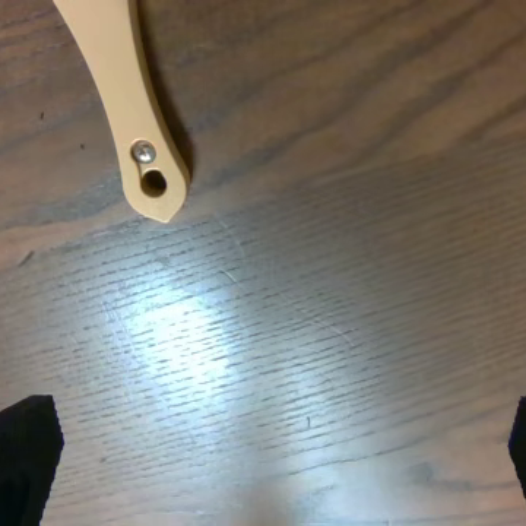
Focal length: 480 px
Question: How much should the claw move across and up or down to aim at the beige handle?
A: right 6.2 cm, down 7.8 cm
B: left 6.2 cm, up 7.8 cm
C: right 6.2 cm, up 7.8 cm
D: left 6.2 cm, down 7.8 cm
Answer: B

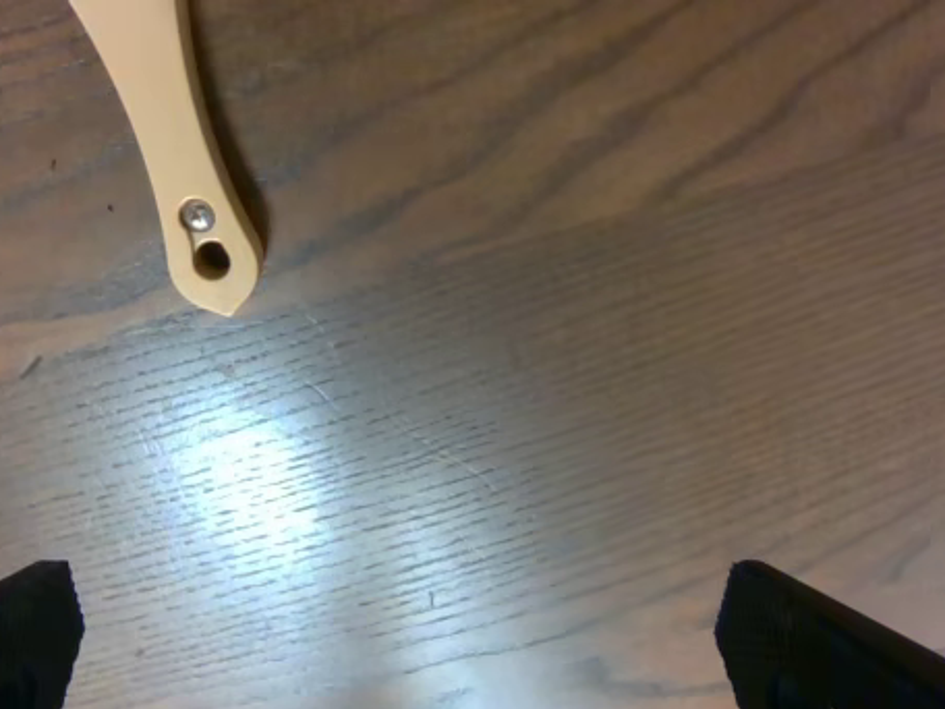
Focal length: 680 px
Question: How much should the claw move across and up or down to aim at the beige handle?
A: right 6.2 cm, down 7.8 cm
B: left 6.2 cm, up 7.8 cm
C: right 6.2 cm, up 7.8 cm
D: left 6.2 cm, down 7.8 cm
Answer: B

